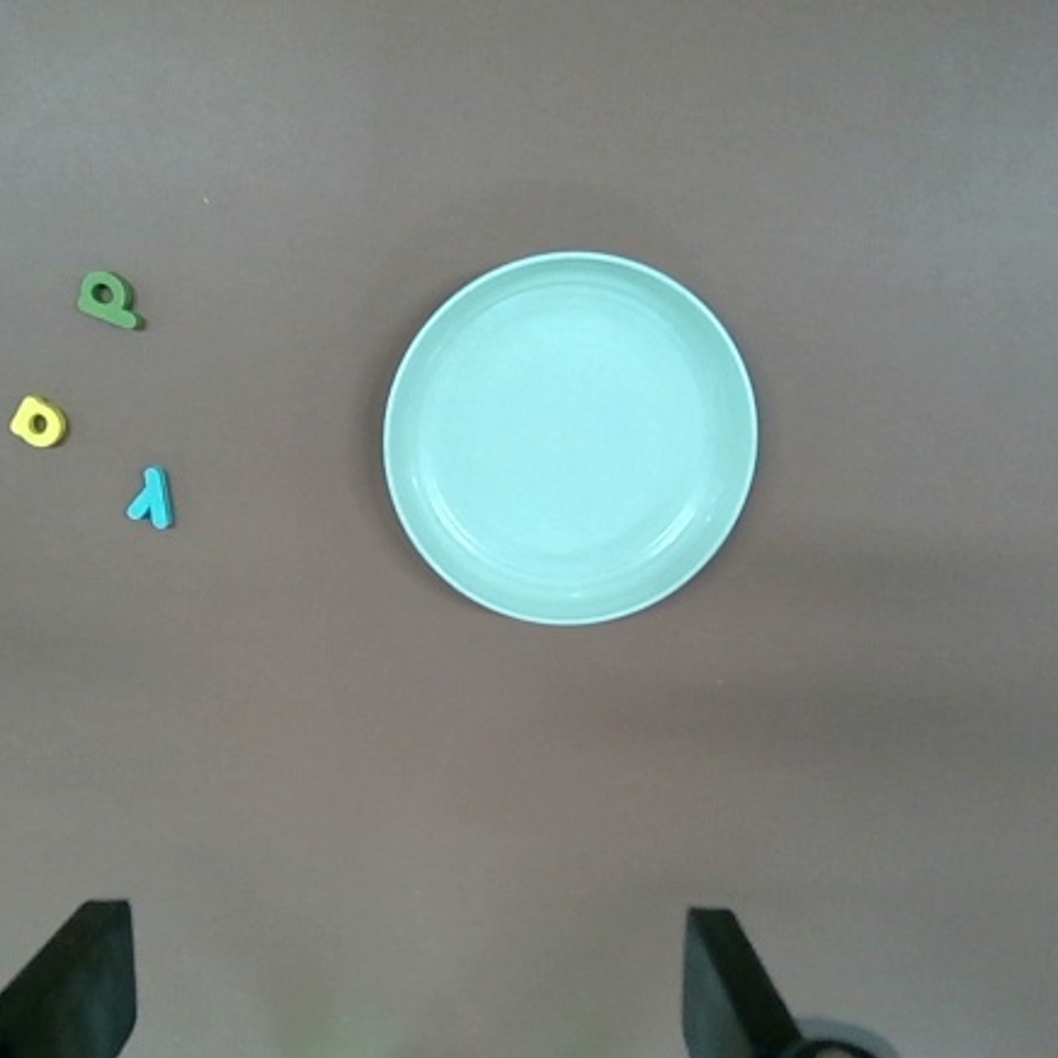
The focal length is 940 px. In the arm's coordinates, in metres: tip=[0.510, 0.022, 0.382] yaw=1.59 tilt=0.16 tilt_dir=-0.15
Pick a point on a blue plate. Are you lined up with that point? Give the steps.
Blue plate: pixel (573, 435)
Spot straight below the gripper: (471, 508)
Error right in the image ≈ 0.057 m
Error up in the image ≈ 0.041 m
Image right, in the arm's axes = (cos(yaw), sin(yaw)) = (cos(1.59), sin(1.59)) = (-0.019, 1.000)
Image up, in the arm's axes = (-sin(yaw), cos(yaw)) = (-1.000, -0.019)
Move = error right × image right + error up × image up = 0.057 × (-0.019, 1.000) + 0.041 × (-1.000, -0.019) = (-0.042, 0.056) m
New position = tip + move = (0.510, 0.022) + (-0.042, 0.056) = (0.468, 0.078) m
Distance to move = √((-0.042)² + 0.056²) = 0.070 m
Lined up (within 0.02 m)? 0.070 ≥ 0.02, so no
